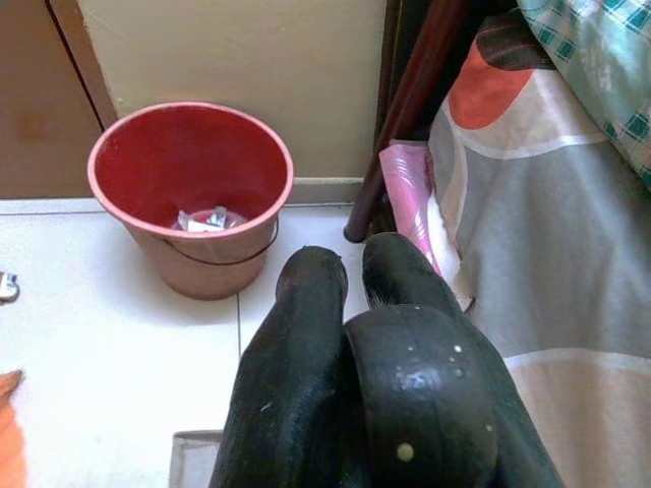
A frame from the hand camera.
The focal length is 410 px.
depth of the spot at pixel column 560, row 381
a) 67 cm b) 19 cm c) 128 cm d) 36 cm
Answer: d
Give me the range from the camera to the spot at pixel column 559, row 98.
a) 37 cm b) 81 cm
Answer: a
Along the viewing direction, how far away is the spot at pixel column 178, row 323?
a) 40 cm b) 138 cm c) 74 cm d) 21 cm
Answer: c
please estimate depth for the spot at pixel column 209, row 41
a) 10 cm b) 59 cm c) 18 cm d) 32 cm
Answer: b
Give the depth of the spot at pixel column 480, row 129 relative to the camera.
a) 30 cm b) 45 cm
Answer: b
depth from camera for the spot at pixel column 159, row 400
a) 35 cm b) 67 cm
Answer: b
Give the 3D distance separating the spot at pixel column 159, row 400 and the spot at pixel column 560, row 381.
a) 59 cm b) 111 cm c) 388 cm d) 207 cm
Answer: a
